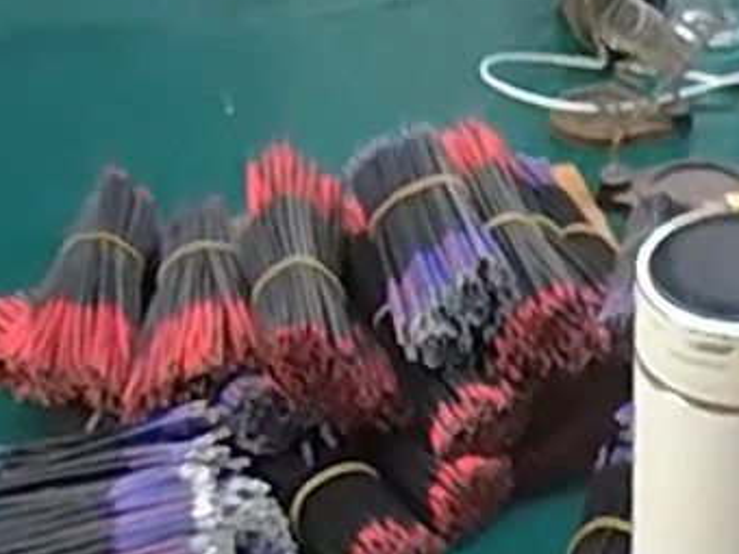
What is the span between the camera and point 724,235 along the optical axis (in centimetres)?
39.8

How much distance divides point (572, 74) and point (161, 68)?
30.2 cm

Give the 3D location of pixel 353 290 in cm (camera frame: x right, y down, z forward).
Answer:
(-0.6, 0.6, 63.1)

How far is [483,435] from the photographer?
0.592m

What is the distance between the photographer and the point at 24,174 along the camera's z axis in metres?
0.974

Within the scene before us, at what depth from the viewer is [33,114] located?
97.7 cm

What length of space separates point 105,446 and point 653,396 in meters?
0.283

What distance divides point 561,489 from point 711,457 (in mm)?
209

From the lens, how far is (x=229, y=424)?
1.977 ft

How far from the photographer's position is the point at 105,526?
0.514m

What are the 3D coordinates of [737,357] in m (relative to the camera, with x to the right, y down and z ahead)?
(0.104, 0.023, 0.372)

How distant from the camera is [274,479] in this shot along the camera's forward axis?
0.605 m

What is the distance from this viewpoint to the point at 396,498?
612 millimetres

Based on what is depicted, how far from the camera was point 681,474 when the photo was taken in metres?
0.418

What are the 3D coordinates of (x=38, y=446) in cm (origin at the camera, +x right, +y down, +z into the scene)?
(-15.1, 7.9, 64.4)
